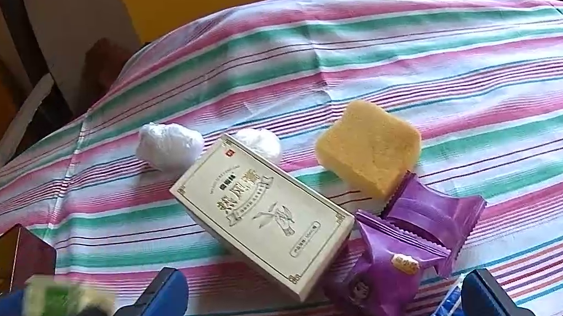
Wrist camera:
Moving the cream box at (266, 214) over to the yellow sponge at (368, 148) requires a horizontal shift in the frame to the right.
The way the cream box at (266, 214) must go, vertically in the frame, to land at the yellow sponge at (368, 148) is up.
